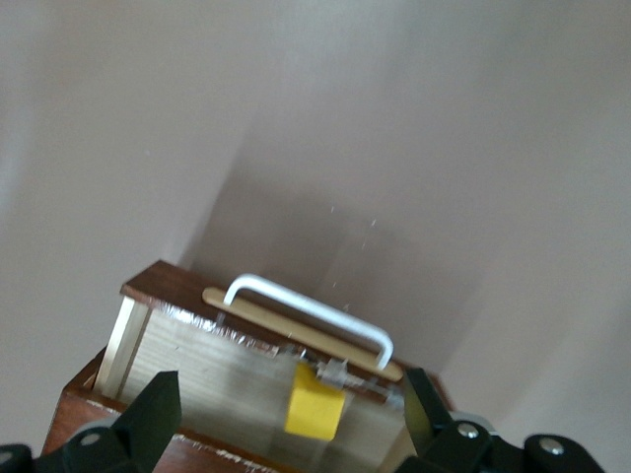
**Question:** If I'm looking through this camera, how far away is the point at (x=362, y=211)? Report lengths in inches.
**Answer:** 18.9 in.

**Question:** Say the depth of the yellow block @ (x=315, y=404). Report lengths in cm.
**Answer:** 35.4 cm.

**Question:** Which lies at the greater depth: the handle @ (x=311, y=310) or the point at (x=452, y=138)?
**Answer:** The point at (x=452, y=138).

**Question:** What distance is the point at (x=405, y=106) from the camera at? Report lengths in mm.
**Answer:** 445 mm.

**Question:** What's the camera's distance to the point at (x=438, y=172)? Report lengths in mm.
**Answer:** 465 mm.

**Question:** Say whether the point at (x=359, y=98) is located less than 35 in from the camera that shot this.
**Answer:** Yep.

